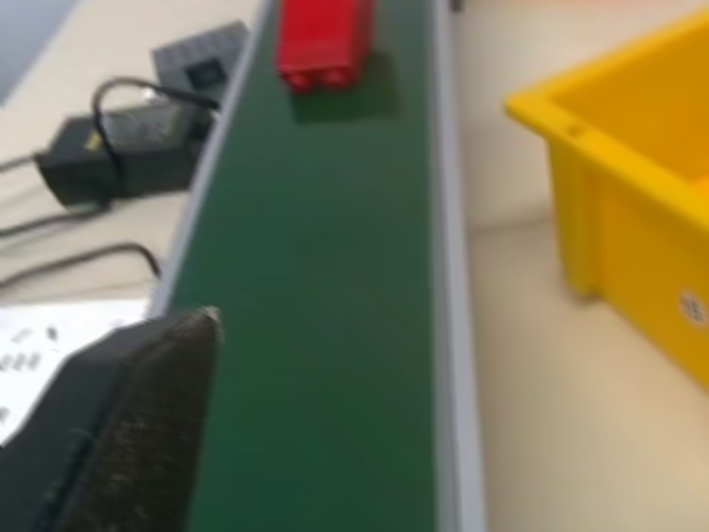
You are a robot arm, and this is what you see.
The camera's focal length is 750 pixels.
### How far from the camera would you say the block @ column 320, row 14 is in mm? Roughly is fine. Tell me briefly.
Roughly 305 millimetres from the viewpoint.

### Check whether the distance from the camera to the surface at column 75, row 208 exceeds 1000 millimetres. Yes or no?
no

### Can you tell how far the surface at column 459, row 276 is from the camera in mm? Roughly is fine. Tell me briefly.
Approximately 209 millimetres.

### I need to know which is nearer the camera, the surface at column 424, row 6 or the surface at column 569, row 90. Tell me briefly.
The surface at column 569, row 90 is in front.

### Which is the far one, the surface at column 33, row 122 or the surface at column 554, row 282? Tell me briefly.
the surface at column 33, row 122

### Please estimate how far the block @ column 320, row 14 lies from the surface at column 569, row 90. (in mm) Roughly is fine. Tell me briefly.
About 111 millimetres apart.

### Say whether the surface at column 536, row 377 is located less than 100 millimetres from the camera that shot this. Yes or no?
no

